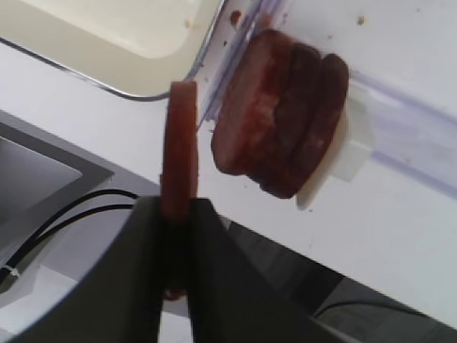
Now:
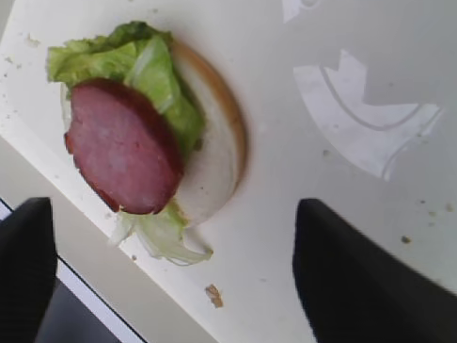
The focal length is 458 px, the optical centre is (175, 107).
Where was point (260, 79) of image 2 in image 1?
out of view
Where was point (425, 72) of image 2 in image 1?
out of view
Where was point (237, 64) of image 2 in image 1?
out of view
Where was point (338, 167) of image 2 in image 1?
out of view
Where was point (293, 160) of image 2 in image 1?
out of view
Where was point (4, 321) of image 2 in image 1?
on the gripper
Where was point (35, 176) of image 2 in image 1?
out of view
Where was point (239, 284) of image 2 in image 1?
out of view
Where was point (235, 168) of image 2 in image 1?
out of view
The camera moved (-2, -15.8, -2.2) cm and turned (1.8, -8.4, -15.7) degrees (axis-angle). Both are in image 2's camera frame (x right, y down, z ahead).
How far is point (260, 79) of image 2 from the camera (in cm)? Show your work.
In image 1: out of view, so can't triangulate
Depth ≈ 18.2 cm
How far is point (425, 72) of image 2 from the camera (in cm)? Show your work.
In image 1: out of view, so can't triangulate
Depth ≈ 15.3 cm
